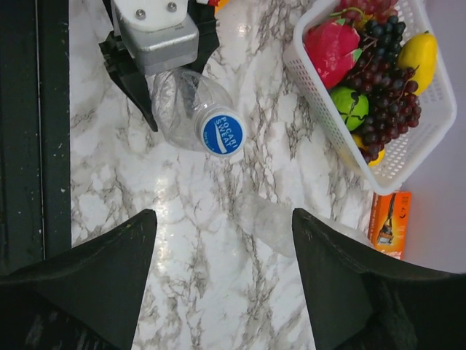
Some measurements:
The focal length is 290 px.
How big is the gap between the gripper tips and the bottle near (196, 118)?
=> The bottle near (196, 118) is 78 mm away.
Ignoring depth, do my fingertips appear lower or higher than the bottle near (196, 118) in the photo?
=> In the photo, the fingertips appear lower than the bottle near (196, 118).
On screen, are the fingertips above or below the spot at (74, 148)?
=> The fingertips appear below the spot at (74, 148) in the photo.
